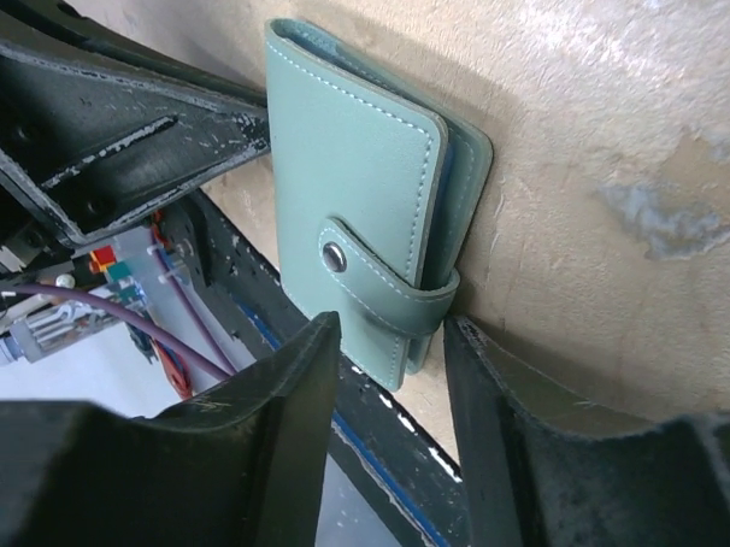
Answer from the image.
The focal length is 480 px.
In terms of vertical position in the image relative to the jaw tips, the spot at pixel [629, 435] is further down.
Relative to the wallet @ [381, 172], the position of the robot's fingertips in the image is lower.
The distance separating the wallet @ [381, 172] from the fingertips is 5.2 centimeters.
